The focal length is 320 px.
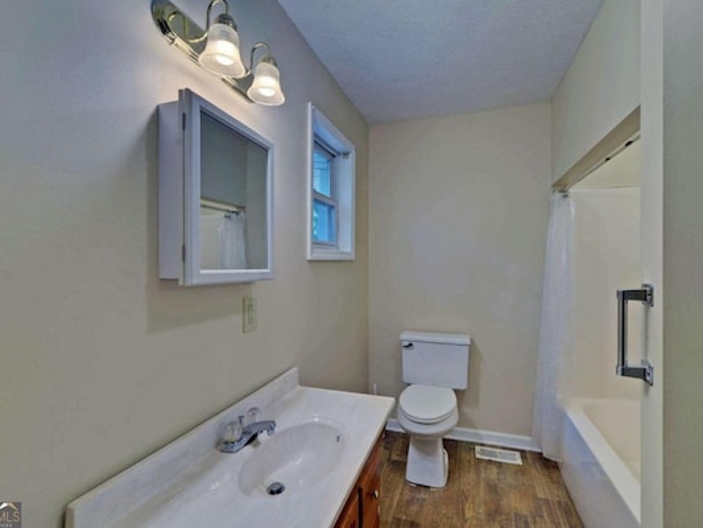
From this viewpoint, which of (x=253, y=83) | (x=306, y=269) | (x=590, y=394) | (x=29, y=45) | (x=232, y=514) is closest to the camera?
(x=29, y=45)

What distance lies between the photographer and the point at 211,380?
1076 millimetres

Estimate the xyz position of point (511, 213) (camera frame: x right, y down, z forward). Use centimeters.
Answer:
(119, -38, 234)

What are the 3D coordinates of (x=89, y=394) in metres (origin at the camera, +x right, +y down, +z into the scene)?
(-0.57, 0.28, 0.74)

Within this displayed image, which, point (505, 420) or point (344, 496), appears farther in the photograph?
point (505, 420)

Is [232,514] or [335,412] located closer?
[232,514]

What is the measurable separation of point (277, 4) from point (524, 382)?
2.71 m

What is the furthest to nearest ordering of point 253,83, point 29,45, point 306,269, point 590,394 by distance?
1. point 590,394
2. point 306,269
3. point 253,83
4. point 29,45

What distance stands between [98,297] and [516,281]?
2391mm

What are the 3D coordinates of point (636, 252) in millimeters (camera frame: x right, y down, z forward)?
(1913, -75, 2076)

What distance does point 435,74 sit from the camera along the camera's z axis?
6.34 feet

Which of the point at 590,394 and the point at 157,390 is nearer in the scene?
the point at 157,390

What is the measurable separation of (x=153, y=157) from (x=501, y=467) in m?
2.55

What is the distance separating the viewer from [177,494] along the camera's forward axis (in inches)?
33.4

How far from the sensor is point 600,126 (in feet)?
4.58

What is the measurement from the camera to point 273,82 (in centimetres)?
112

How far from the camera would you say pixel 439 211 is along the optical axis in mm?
2513

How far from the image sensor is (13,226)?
0.62 metres

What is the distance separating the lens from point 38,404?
25.6 inches

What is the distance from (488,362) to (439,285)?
677mm

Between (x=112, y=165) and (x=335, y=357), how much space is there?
156cm

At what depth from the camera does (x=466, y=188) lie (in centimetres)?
244

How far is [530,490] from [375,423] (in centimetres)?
144
